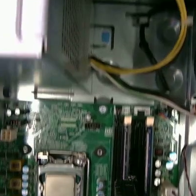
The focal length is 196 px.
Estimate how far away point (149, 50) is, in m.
0.208
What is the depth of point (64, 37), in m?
0.079
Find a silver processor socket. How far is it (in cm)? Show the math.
Position in the image: (60, 186)
Opposite edges: (37, 183), (88, 184)
Apparent size = sqrt((88 - 37)**2 + (184 - 183)**2) = 51 px
Actual size ~ 4.9 cm
Depth = focal length * actual size / apparent size = 196 * 4.9 / 51 = 18.8 cm
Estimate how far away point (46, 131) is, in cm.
19.7
